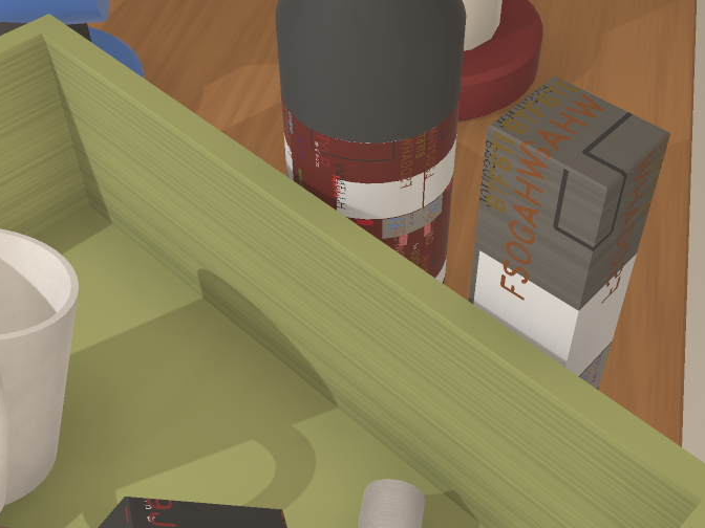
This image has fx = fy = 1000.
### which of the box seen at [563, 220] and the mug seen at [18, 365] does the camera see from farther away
mug

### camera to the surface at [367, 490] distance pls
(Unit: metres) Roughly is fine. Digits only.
0.43

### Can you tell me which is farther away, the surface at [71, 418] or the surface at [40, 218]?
surface at [40, 218]

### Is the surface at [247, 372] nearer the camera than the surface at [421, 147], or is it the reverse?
surface at [421, 147]

